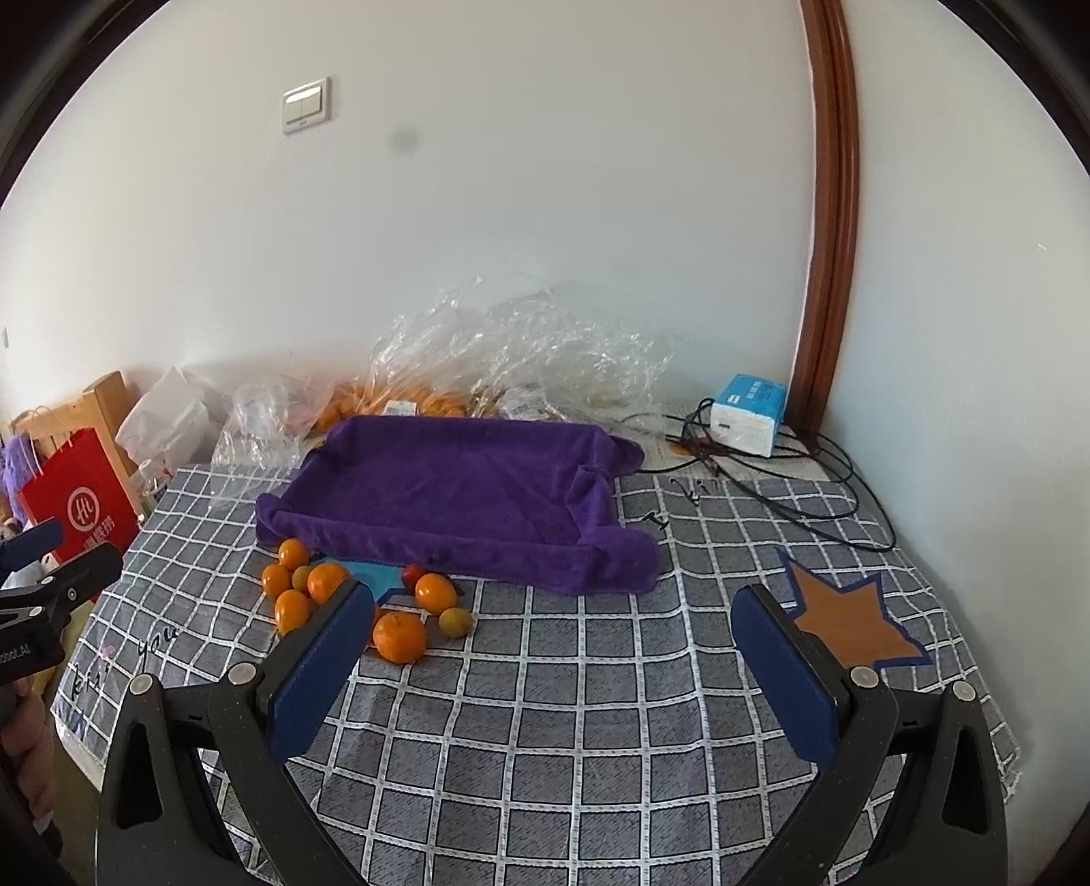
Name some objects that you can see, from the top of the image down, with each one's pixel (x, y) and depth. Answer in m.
1. clear plastic bag: [534, 358], 0.559 m
2. blue white tissue pack: [746, 417], 0.490 m
3. clear plastic bag: [269, 421], 0.487 m
4. black cable: [695, 437], 0.508 m
5. purple towel: [514, 501], 0.422 m
6. orange fruit: [293, 554], 0.332 m
7. orange fruit: [325, 578], 0.301 m
8. orange fruit: [276, 579], 0.309 m
9. orange fruit: [434, 593], 0.309 m
10. orange fruit: [292, 607], 0.283 m
11. orange star cutout: [853, 621], 0.281 m
12. orange fruit: [456, 621], 0.297 m
13. orange fruit: [399, 637], 0.269 m

